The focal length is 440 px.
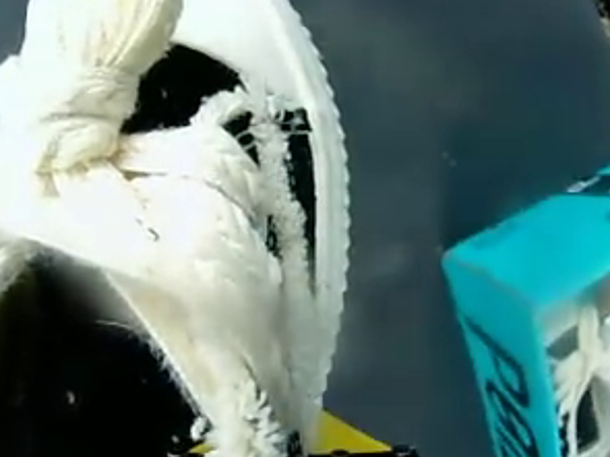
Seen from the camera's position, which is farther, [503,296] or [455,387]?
[455,387]

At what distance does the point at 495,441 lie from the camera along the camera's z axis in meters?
0.376

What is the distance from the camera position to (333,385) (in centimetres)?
37.3

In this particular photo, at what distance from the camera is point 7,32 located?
1.039 feet

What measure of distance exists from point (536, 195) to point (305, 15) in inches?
10.12

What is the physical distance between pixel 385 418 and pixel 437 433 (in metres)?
0.060

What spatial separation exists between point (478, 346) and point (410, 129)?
0.619ft

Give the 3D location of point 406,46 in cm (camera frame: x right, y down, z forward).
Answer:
(8.6, -15.4, 34.0)

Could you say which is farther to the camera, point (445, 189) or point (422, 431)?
point (422, 431)

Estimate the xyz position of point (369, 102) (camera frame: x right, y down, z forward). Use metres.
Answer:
(0.052, -0.103, 0.344)

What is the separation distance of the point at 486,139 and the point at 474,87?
46 millimetres

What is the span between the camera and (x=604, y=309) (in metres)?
0.212

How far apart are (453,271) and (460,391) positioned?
0.426ft

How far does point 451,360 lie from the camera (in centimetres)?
37.6

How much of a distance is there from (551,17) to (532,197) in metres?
0.181

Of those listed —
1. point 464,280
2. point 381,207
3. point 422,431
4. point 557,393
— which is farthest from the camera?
point 422,431

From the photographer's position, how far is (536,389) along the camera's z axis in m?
0.232

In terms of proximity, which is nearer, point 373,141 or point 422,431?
point 373,141

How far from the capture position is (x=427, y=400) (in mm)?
380

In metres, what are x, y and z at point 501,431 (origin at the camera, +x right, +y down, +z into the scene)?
(0.182, 0.182, 0.340)

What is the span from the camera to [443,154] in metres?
0.352

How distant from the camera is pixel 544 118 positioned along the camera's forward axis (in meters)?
0.352

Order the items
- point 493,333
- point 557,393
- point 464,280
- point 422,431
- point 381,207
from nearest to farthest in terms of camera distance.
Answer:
point 557,393, point 493,333, point 464,280, point 381,207, point 422,431
